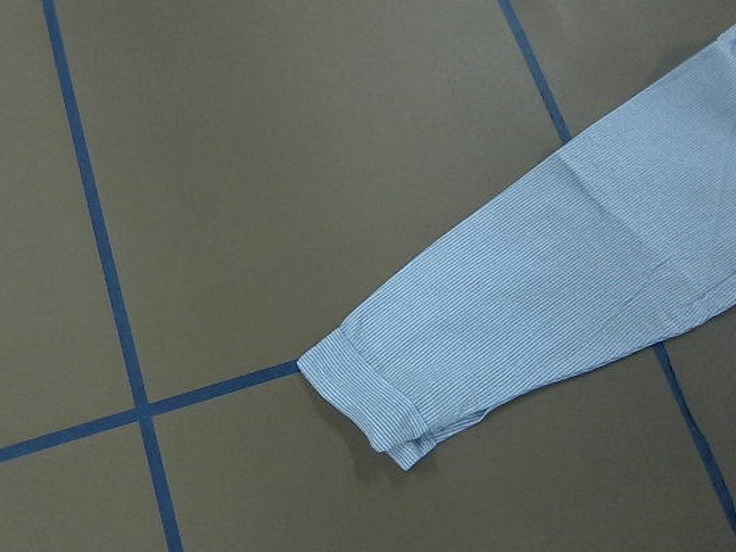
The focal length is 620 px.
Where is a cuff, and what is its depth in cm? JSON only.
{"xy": [340, 373], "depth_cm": 47.1}
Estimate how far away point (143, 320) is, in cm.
48.1
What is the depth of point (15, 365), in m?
0.468
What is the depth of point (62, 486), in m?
0.448
